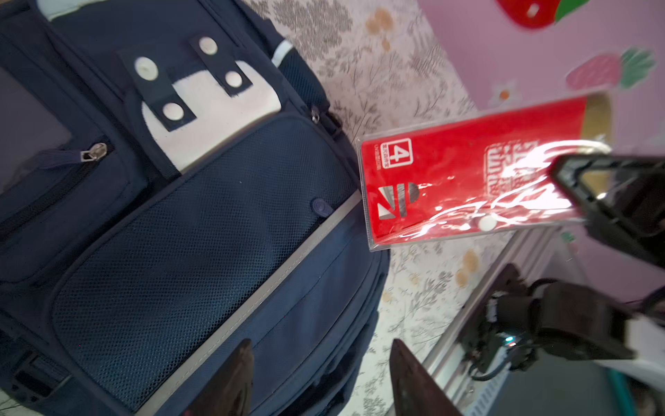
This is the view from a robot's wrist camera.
Input: Teleop here, how wide is the pocket at x=153, y=288 so I can set the jaws in inches?
Output: Best guess: 4 inches.
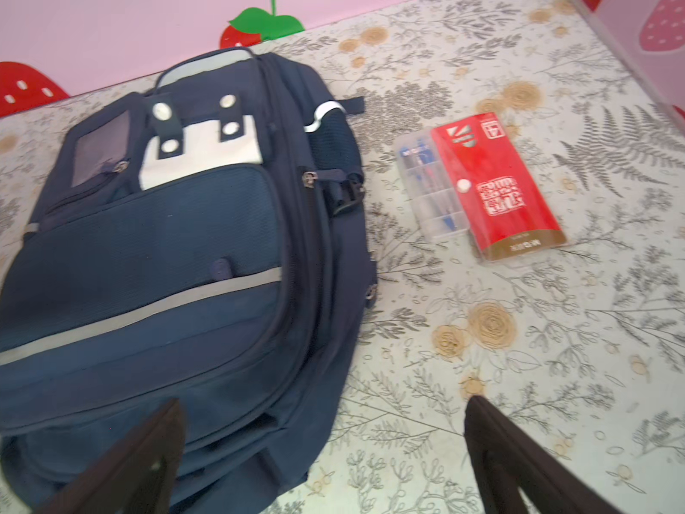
Input: Teleop here, how wide is the red packet so I can set the jaws in inches?
Output: Best guess: 3 inches.
